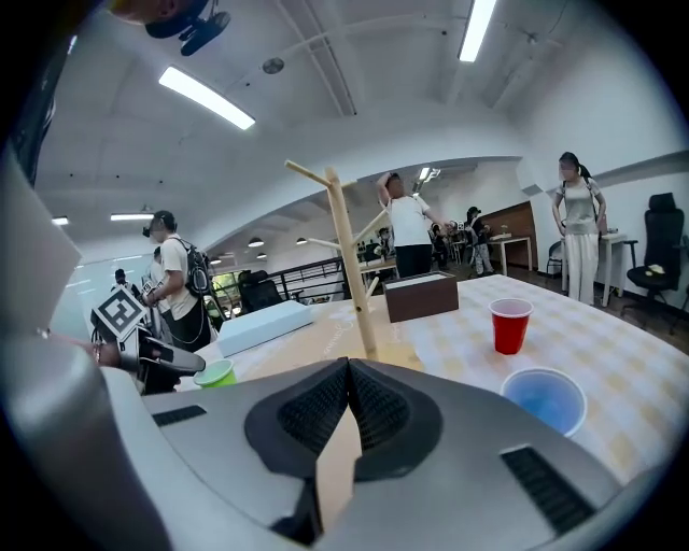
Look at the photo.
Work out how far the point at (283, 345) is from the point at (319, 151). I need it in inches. I'd say 128.9 inches.
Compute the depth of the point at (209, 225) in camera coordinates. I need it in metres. About 3.404 metres.
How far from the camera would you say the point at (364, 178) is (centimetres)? Approximately 247.4 centimetres.
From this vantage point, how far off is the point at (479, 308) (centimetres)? Close to 37.0 centimetres.
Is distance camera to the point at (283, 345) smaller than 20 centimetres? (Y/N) N
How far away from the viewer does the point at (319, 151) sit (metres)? Looks like 2.498 metres.
